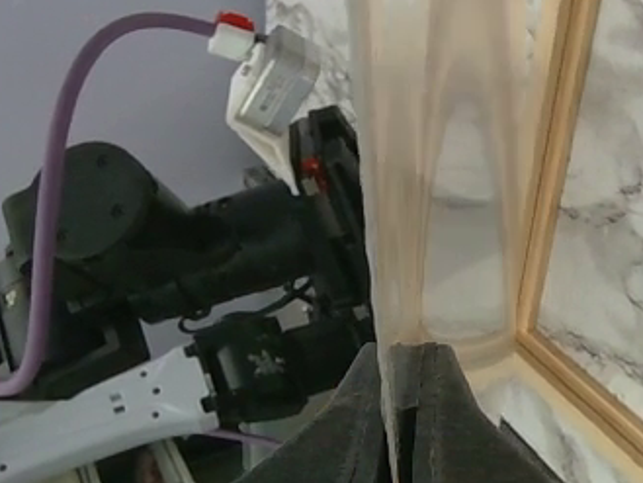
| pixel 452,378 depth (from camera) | 11.5 cm. |
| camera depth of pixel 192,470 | 290.2 cm. |
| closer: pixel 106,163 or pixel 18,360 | Pixel 106,163. |
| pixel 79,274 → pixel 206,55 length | 49.3 cm. |
